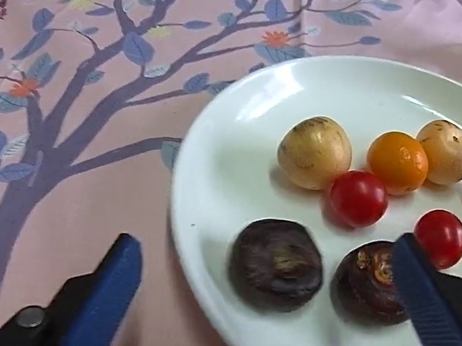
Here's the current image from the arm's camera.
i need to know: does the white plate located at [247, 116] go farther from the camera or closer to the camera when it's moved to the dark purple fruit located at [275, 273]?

Closer.

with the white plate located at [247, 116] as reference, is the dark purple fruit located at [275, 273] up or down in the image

Down.

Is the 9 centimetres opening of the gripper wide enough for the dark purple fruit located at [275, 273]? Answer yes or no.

Yes.

